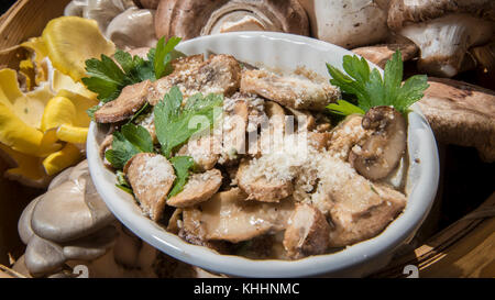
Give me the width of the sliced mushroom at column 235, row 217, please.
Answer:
Around 2.0 centimetres
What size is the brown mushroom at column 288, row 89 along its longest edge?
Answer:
Around 4.2 centimetres
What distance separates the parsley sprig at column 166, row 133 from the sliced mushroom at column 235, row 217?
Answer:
Around 5.0 centimetres
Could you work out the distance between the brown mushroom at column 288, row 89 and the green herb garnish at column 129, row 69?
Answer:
Around 8.8 centimetres
